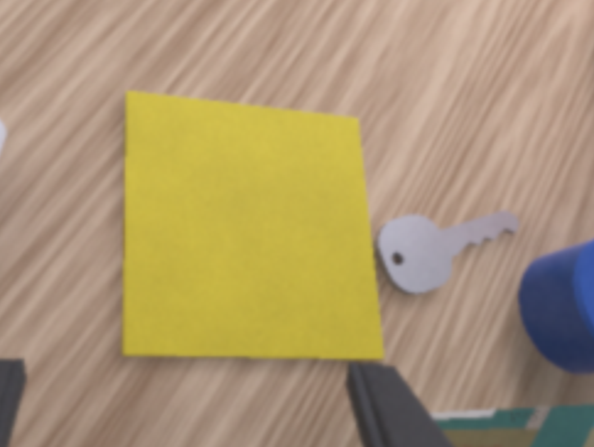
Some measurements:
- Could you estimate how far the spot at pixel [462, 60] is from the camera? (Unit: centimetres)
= 24.9
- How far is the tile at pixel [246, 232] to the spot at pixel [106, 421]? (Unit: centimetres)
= 6.2
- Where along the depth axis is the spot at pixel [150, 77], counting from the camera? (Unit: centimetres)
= 19.5
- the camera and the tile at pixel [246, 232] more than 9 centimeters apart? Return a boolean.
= True
